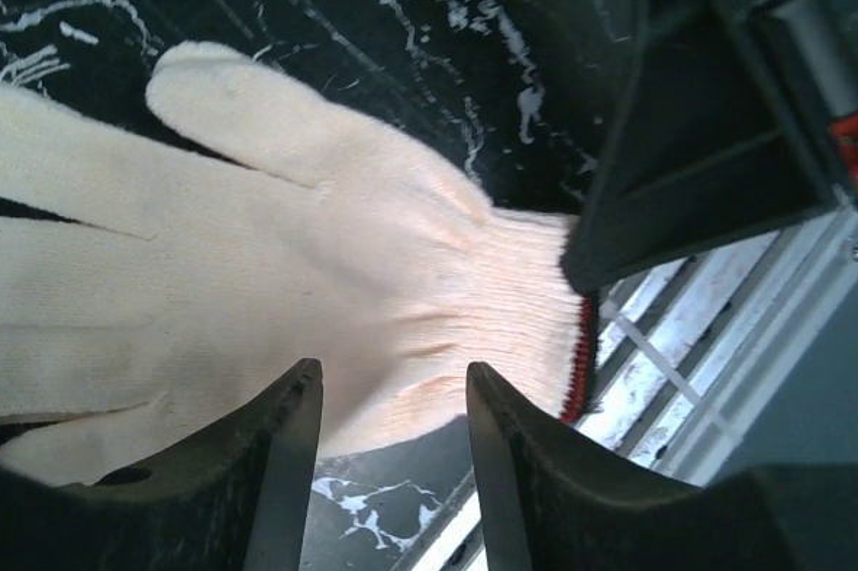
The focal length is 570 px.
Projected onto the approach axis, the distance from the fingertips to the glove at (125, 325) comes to 2.0 centimeters.
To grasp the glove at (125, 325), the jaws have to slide left.
